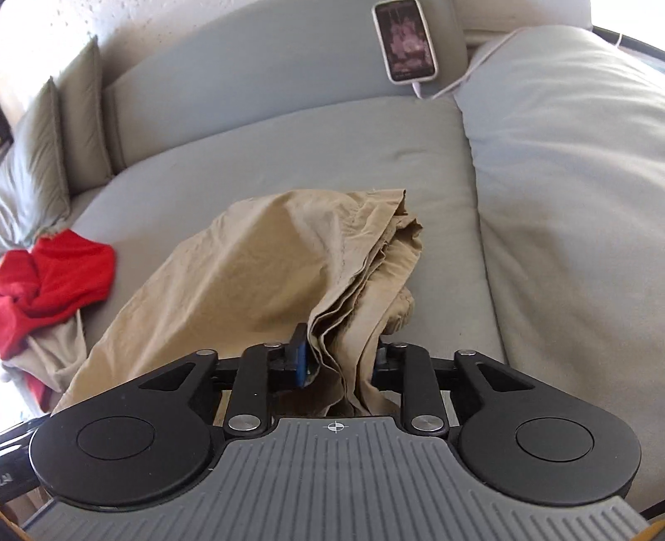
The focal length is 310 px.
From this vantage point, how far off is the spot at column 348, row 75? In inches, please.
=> 18.6
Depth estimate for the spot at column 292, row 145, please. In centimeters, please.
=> 42.2
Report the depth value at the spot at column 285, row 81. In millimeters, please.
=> 509
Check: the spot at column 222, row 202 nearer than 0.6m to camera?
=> Yes
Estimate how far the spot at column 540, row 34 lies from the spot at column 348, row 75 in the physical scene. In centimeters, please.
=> 34.9
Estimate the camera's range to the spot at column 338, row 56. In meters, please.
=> 0.462
